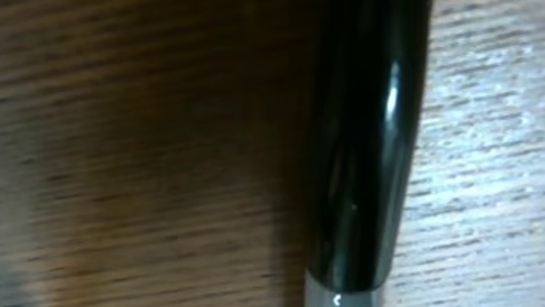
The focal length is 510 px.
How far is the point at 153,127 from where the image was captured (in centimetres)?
6.9

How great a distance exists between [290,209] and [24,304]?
51 mm

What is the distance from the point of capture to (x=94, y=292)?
3.37 inches

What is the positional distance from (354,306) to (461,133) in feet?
0.105

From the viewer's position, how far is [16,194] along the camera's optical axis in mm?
73

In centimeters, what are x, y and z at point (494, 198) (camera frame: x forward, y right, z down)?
(8.4, 3.5, 0.7)

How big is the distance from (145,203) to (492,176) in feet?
0.176

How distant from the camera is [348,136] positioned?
0.219 feet

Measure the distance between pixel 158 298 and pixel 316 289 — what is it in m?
0.028

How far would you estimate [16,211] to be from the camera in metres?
0.074

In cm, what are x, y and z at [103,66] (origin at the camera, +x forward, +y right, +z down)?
(6.4, -2.2, -1.1)

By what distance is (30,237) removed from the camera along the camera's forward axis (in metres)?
0.077

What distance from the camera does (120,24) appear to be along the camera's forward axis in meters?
0.061

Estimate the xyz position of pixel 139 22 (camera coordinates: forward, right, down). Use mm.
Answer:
(61, -16, -16)

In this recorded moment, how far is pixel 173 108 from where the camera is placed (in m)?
0.068

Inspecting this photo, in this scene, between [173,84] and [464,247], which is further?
[464,247]

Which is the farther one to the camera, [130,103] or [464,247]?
[464,247]

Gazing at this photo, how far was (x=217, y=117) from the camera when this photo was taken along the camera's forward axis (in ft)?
0.229
